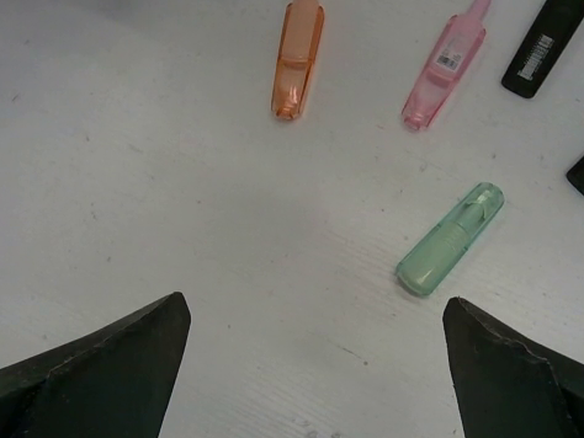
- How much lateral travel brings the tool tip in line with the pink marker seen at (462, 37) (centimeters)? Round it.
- 9 cm right, more or less.
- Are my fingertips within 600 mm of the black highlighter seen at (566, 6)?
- yes
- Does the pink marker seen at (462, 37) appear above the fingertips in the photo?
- Yes.
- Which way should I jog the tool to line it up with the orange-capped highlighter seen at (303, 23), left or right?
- I'm going with left.
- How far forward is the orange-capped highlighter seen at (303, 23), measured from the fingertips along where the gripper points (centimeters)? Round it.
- 25 cm.
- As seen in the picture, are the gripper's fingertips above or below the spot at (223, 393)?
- The gripper's fingertips appear above the spot at (223, 393) in the picture.
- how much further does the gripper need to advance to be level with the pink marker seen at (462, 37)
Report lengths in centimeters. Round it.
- Still 23 cm.
